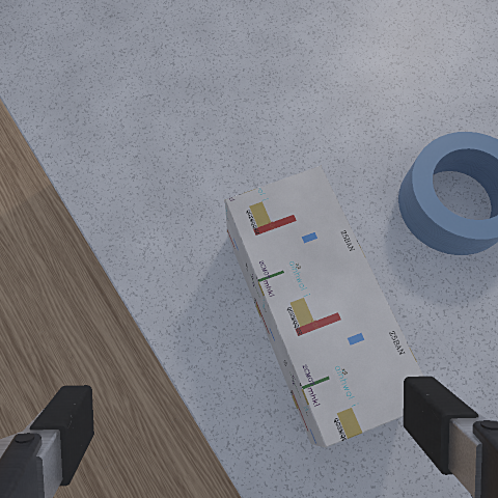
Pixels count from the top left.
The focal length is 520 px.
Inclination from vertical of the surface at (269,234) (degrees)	90
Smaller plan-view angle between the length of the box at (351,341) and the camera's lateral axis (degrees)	69
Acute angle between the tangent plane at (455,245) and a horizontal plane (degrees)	90
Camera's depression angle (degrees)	71
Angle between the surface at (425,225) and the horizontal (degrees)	90
